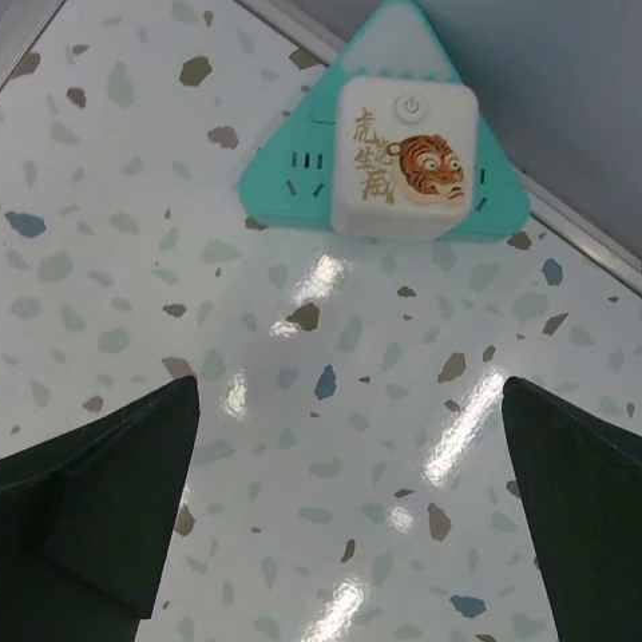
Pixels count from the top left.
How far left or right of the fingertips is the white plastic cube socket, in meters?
right 0.02

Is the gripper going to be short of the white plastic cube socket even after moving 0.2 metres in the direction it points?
no

